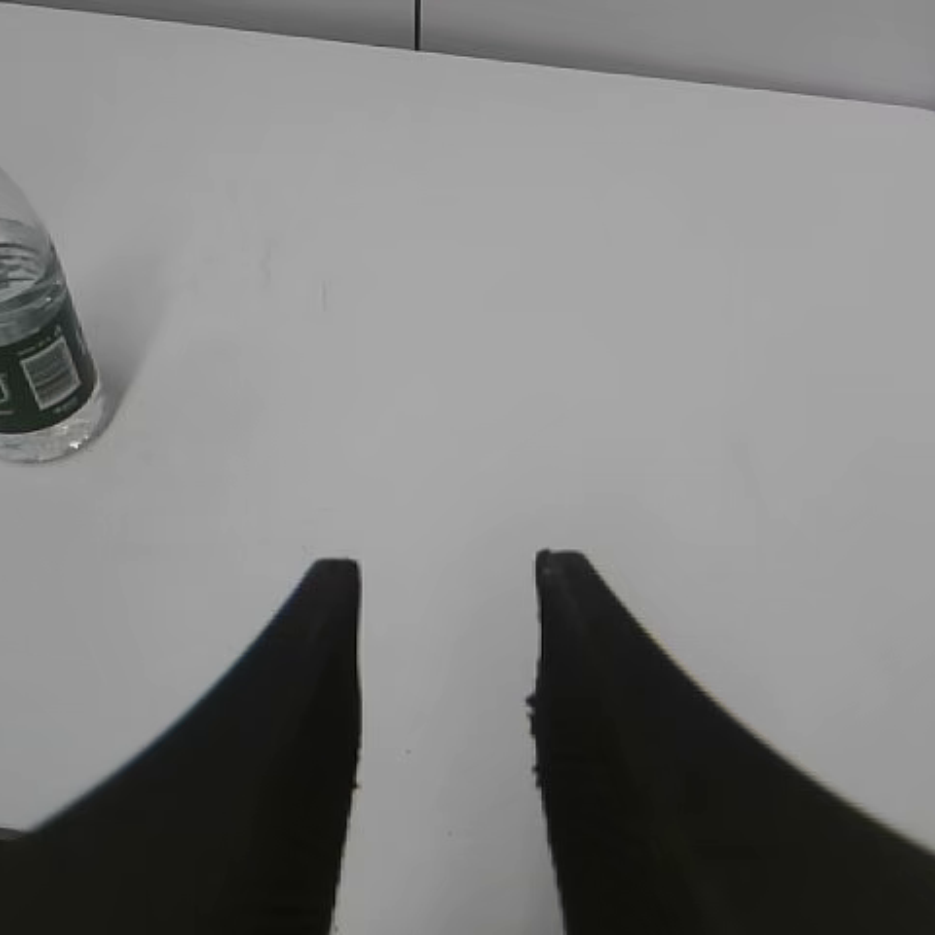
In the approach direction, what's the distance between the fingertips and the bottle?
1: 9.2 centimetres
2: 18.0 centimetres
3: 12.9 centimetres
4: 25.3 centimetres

4

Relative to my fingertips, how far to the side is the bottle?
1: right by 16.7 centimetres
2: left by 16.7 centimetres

2

